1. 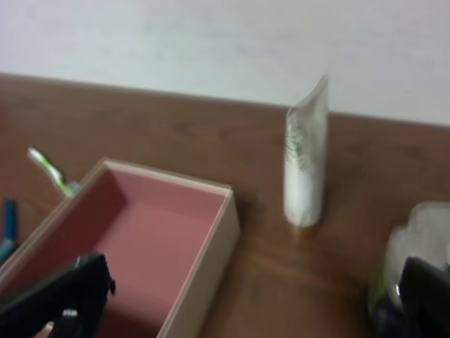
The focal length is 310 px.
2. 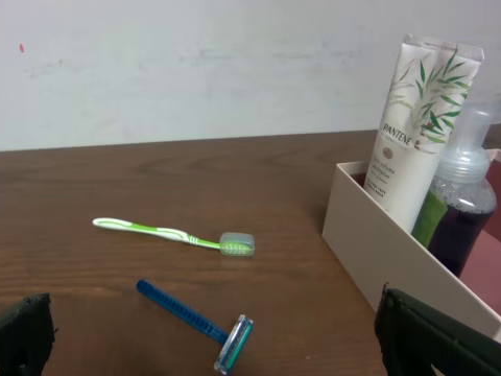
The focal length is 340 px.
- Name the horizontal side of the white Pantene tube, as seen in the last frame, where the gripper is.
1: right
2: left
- 2
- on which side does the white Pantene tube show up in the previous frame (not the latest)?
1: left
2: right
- 2
